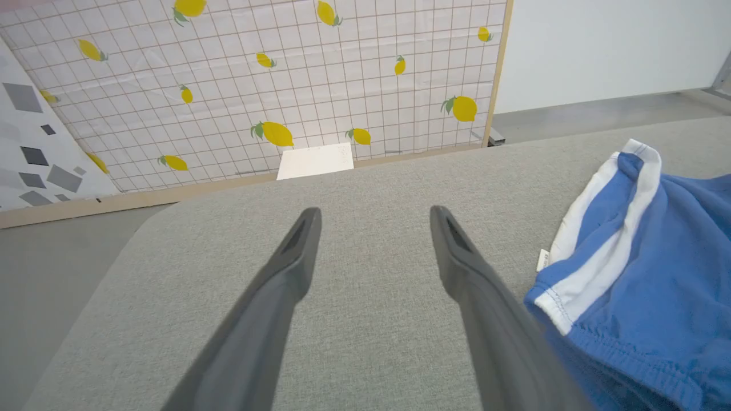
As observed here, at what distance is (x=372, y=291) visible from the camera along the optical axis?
0.239 m

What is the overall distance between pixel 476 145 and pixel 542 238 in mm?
756

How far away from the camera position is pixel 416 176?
0.371 m

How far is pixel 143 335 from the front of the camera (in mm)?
238

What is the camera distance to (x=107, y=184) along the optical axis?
2.889 feet

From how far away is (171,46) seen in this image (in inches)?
26.23

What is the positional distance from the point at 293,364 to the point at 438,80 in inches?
31.52

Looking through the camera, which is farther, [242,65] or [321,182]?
[242,65]

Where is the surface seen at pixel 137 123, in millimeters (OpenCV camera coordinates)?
(-642, -203, 772)

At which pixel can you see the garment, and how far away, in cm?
(645, 285), 18.2 cm

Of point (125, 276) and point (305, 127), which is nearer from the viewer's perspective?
point (125, 276)

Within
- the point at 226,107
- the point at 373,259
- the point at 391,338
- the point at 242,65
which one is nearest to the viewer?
the point at 391,338

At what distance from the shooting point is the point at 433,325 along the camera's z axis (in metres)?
0.212

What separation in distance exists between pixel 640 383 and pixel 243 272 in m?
0.297

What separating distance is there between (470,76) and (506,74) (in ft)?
0.997

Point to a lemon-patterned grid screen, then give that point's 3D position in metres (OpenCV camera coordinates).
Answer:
[256, 85], at (-0.291, -0.297, 0.752)

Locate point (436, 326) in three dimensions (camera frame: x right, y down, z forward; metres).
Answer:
(0.056, 0.102, 0.211)

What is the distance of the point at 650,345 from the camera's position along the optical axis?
0.467 feet

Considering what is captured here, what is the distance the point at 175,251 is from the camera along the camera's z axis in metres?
0.314
